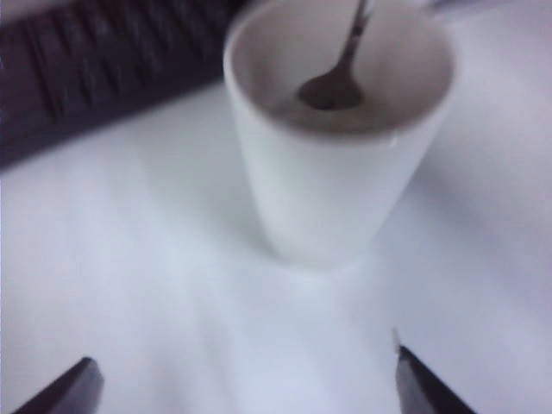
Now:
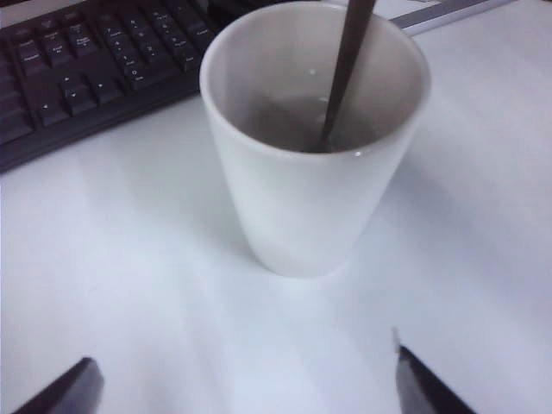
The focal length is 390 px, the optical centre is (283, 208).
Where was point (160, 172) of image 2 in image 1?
[178, 163]
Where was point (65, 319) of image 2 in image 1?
[81, 305]
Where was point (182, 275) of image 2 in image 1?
[197, 265]
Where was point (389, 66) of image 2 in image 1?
[415, 53]
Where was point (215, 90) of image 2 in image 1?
[238, 72]
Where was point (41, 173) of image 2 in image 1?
[61, 162]
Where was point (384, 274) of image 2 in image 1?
[402, 270]
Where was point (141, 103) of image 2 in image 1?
[159, 94]
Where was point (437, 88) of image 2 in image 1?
[460, 82]
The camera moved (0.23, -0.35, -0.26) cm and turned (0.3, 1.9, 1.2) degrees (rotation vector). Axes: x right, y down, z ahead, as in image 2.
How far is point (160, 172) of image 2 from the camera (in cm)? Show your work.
Match in image 1: (178, 163)
Lens distortion: small
Corrected for the turn = (178, 163) rotated by (-0.3, -1.9, -1.2) degrees = (163, 167)
Shift in y = 167 - 172 = -5 px, too small to triangulate
Estimated depth ≈ 26.6 cm
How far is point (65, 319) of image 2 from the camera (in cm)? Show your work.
Match in image 1: (81, 305)
Lens distortion: small
Corrected for the turn = (81, 305) rotated by (-0.3, -1.9, -1.2) degrees = (66, 313)
Shift in y = 313 - 319 = -6 px, too small to triangulate
Estimated depth ≈ 21.6 cm
